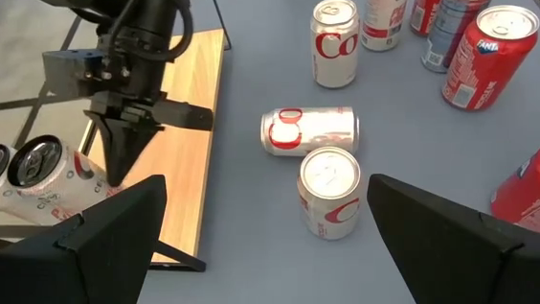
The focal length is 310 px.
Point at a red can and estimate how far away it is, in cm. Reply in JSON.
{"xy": [419, 20], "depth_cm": 49.6}
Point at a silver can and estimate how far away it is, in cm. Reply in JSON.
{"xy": [303, 129], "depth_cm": 39.2}
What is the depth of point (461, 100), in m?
0.41
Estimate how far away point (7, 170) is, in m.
0.28
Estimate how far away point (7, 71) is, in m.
2.14
